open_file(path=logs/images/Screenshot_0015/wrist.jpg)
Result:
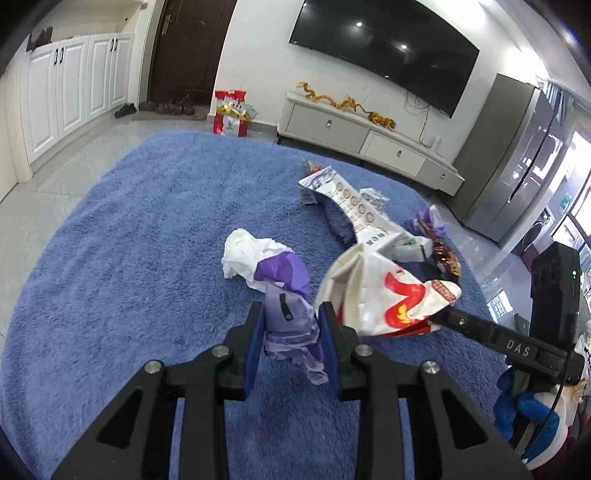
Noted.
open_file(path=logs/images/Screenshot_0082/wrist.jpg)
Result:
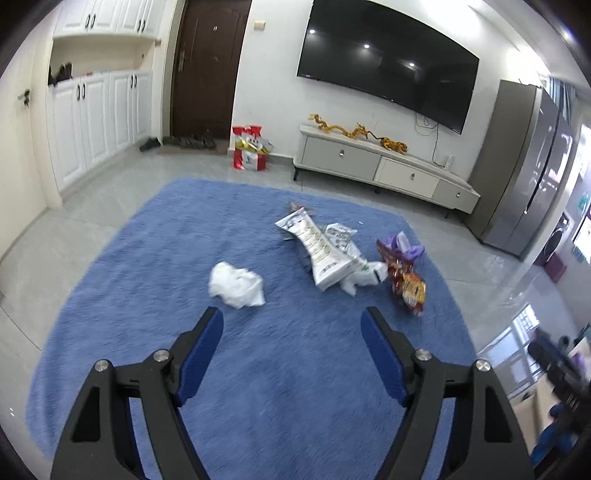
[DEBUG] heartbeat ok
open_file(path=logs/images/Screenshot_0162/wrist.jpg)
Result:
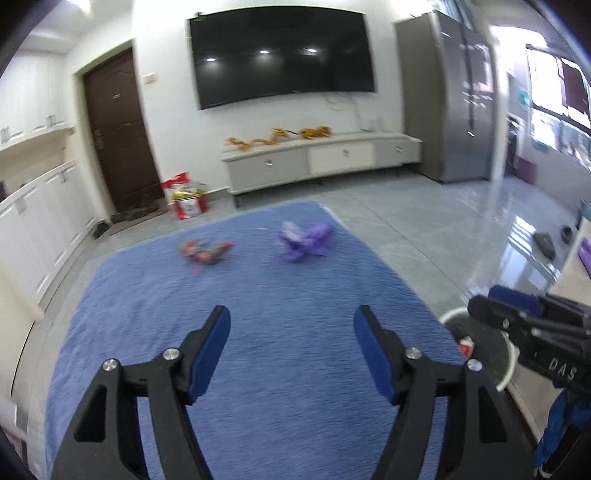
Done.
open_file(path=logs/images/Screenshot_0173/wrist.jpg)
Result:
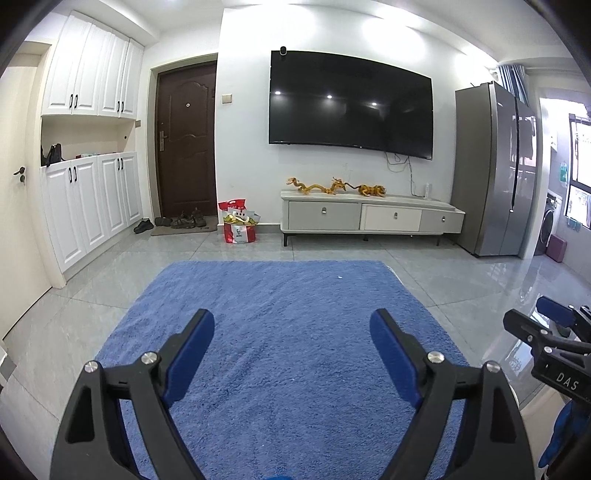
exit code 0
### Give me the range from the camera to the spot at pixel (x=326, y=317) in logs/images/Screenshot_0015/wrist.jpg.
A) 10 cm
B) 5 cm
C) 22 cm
A

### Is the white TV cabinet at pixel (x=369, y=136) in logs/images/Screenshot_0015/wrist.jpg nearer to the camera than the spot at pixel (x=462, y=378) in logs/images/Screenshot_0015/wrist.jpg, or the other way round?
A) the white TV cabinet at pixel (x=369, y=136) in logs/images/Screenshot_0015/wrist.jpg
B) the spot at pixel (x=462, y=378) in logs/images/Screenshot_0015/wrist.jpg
B

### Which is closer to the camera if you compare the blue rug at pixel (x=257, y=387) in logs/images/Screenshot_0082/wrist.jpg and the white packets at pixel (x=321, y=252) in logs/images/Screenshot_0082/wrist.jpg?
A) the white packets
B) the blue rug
B

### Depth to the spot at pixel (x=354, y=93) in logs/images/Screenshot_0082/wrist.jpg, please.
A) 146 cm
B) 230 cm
A

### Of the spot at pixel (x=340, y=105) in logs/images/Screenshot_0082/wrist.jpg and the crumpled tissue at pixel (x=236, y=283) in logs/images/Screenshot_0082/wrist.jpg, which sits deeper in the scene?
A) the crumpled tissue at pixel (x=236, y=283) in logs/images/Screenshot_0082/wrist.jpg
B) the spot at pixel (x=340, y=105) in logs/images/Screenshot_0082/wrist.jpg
B

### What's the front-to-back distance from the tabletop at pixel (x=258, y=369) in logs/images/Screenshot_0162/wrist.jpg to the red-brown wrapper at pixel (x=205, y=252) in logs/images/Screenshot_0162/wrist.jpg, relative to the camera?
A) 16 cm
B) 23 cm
A

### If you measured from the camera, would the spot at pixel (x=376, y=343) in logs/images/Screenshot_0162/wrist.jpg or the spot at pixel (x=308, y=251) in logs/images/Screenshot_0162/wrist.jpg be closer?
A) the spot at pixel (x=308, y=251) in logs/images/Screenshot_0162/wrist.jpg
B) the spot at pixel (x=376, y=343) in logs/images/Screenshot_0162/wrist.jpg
B

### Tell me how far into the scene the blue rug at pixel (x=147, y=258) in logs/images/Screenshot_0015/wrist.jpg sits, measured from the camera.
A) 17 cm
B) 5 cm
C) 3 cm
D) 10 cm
A

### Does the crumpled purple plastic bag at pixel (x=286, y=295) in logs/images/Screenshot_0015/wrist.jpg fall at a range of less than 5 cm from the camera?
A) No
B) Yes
A

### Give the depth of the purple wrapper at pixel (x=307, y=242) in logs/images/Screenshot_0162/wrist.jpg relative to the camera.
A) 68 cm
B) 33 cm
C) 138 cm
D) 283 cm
B

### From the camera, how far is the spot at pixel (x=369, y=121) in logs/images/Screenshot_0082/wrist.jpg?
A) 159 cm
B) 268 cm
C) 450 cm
A

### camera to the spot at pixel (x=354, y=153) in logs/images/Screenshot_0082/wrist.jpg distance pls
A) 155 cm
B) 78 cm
A

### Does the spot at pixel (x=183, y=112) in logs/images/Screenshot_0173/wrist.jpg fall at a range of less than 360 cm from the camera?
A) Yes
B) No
A

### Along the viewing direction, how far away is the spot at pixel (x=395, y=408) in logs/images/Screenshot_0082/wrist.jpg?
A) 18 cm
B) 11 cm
A

